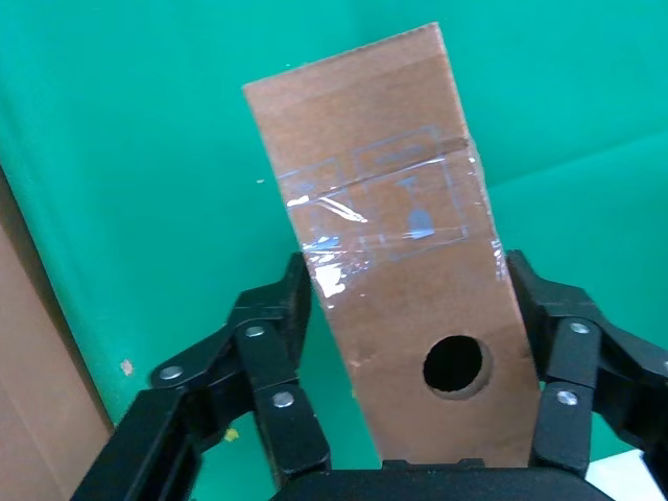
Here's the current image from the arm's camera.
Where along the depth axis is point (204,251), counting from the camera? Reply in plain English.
In camera coordinates, point (204,251) has a depth of 37.5 cm.
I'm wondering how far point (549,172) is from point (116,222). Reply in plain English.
The distance of point (116,222) from point (549,172) is about 34.5 cm.
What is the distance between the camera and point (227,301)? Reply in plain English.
In this image, the depth of point (227,301) is roughly 38.4 cm.
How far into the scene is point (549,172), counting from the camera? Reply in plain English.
Measured from the camera, point (549,172) is 34.6 cm away.
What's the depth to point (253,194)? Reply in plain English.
From the look of it, point (253,194) is 36.2 cm from the camera.
